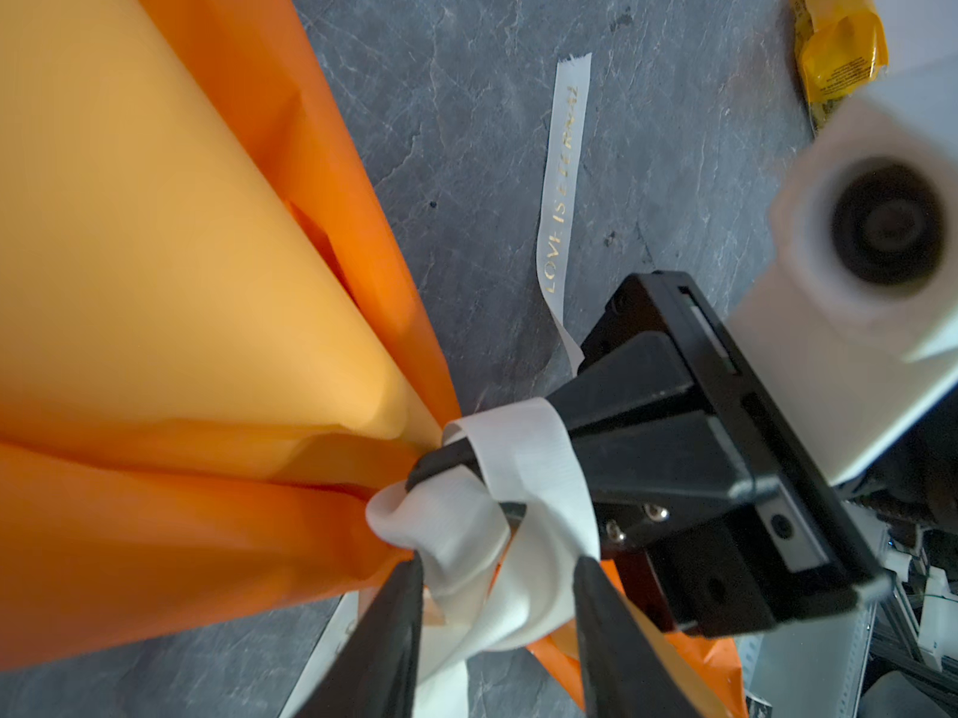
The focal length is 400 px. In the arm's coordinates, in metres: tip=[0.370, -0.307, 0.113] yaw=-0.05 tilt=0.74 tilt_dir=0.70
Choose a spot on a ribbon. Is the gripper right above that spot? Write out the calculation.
Ribbon: pixel (530, 454)
Going straight down, the gripper lands at: (483, 585)
Error right in the image ≈ 0.009 m
Error up in the image ≈ 0.028 m
Image right, in the arm's axes = (cos(yaw), sin(yaw)) = (cos(-0.05), sin(-0.05)) = (0.999, -0.050)
Image up, in the arm's axes = (-sin(yaw), cos(yaw)) = (0.050, 0.999)
Move = error right × image right + error up × image up = 0.009 × (0.999, -0.050) + 0.028 × (0.050, 0.999) = (0.010, 0.028) m
Target = tip + move = (0.370, -0.307) + (0.010, 0.028) = (0.380, -0.279) m
Length of the move = √(0.010² + 0.028²) = 0.030 m
Lined up (within 0.02 m)? 0.030 ≥ 0.02, so no
